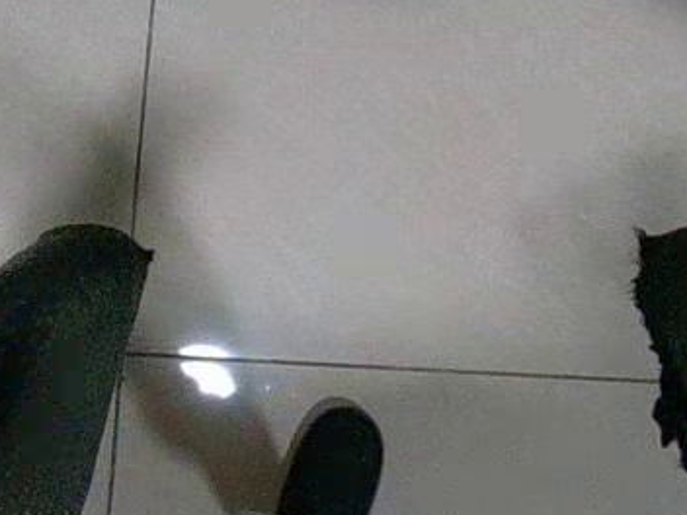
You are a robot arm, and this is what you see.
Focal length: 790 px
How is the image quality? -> Dim, grainy and slightly blurry
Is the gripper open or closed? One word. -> Open
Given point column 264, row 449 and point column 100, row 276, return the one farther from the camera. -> point column 264, row 449
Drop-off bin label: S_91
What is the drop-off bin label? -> The drop-off bin label is S_91.
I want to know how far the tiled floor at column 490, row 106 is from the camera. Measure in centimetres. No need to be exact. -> 64 cm
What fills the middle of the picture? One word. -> Floor
